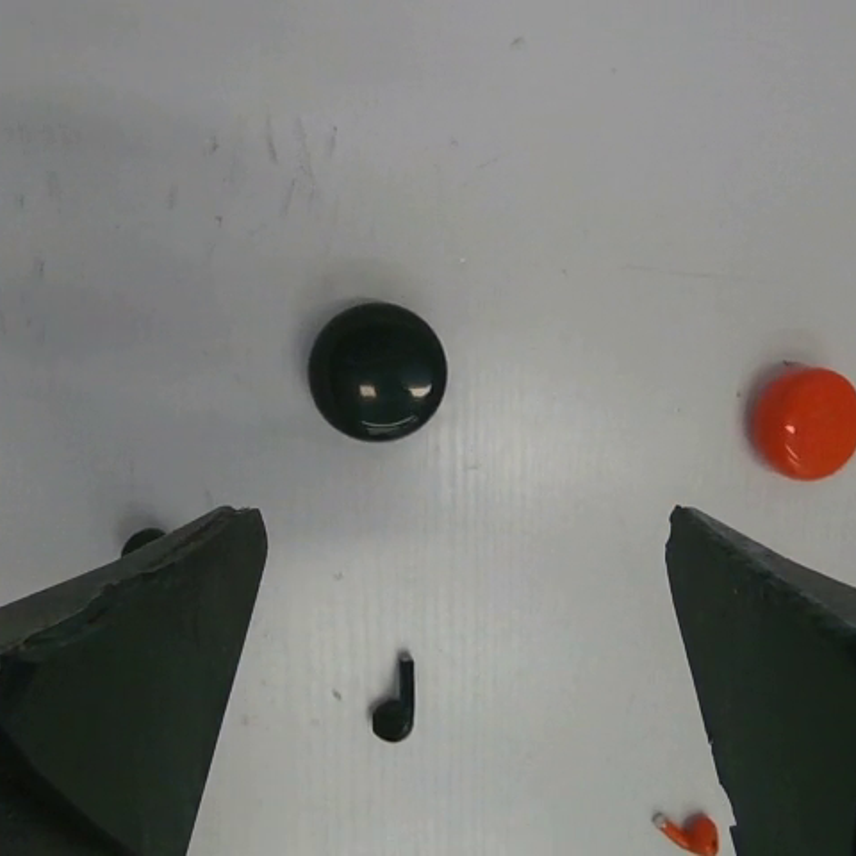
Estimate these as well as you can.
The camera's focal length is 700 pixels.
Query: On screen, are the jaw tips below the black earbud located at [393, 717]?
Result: No.
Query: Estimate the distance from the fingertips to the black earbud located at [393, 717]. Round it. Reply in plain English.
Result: The black earbud located at [393, 717] sits 15 cm from the gripper's fingertips.
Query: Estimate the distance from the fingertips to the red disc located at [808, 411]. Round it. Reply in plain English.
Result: The red disc located at [808, 411] sits 20 cm from the gripper's fingertips.
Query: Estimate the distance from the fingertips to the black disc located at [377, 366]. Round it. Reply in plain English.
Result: The black disc located at [377, 366] sits 10 cm from the gripper's fingertips.
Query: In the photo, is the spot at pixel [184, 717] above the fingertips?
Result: No.
